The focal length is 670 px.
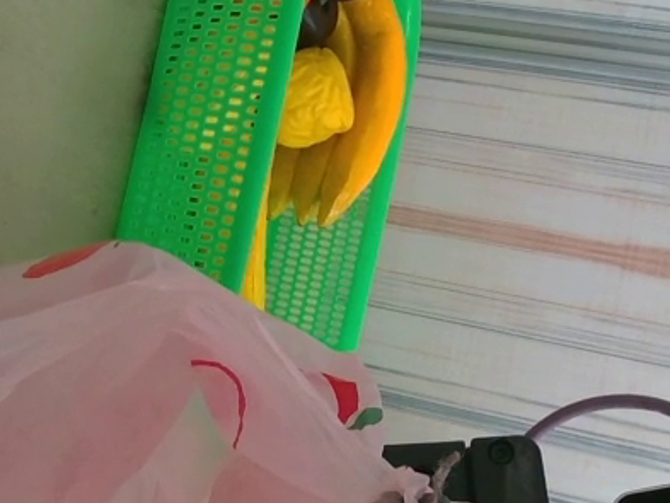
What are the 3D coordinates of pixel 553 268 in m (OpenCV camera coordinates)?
(0.265, 0.021, 0.787)

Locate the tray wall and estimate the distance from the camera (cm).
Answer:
(205,79), 37.3 cm

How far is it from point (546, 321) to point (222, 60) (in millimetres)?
544

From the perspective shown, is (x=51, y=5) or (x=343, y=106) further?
(x=343, y=106)

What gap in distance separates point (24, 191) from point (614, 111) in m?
0.705

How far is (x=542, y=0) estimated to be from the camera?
31.36 inches

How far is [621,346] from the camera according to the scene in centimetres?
74.5

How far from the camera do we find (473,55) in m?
0.874

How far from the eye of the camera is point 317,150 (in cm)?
51.9

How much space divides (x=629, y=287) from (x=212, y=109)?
0.582 m

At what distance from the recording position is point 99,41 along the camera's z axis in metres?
0.361

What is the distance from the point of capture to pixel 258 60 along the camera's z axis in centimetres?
35.7

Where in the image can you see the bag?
(69, 439)

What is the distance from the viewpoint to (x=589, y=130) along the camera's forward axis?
2.671 feet

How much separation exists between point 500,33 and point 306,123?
48.0 cm

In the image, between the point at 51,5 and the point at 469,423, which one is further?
the point at 469,423

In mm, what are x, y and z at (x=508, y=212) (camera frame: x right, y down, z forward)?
(217, -49, 817)

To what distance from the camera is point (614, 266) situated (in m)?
0.769

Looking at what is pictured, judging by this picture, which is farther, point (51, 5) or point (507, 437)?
point (51, 5)
